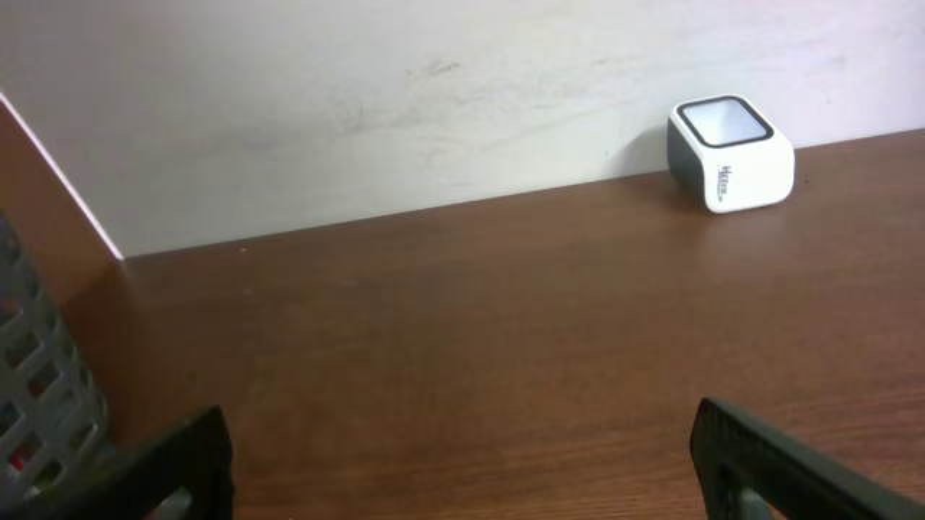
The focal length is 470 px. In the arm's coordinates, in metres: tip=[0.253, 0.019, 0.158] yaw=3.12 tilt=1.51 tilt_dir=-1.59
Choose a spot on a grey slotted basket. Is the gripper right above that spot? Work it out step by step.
Grey slotted basket: at (52, 402)
Going straight down, the gripper lands: below the image
Error right in the image ≈ -0.256 m
Error up in the image ≈ 0.128 m
Image right, in the arm's axes = (cos(yaw), sin(yaw)) = (cos(3.12), sin(3.12)) = (-1.000, 0.022)
Image up, in the arm's axes = (-sin(yaw), cos(yaw)) = (-0.022, -1.000)
Move = error right * image right + error up * image up = -0.256 * (-1.000, 0.022) + 0.128 * (-0.022, -1.000) = (0.253, -0.134) m
Goal = tip + move = (0.253, 0.019) + (0.253, -0.134) = (0.506, -0.115) m
Distance to move = sqrt(0.253^2 + (-0.134)^2) = 0.286 m
Lined up (within 0.02 m)? 0.286 >= 0.02, so no
